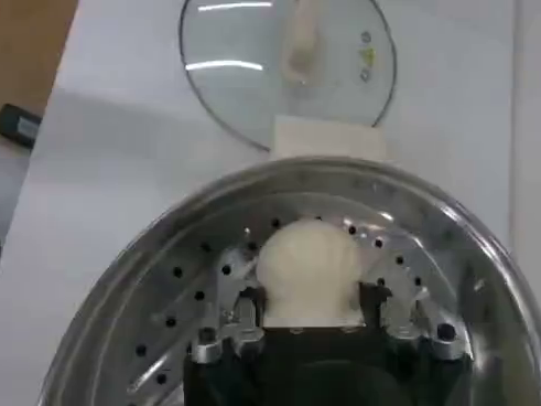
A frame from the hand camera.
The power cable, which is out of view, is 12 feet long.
Operator: Is it the case that the spot at 495,183 is closer to the camera than the spot at 61,380?
Robot: no
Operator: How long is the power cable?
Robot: 12 feet
Operator: Of the steamed baozi at 307,267 and the spot at 7,28, which is a longer way from the camera?
Robot: spot at 7,28
Operator: Okay, the spot at 25,20 versus the spot at 506,85: which one's closer to the camera?
Robot: spot at 506,85
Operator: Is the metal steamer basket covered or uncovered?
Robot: Uncovered
Operator: What's the range from the camera to the spot at 415,76? (Unit: meters) No need to be exact. Just the number.
Robot: 0.50
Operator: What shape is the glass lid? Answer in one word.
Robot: Round
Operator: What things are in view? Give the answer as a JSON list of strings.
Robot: ["glass lid", "metal steamer basket", "white bun-like object", "black gripper", "white table surface"]
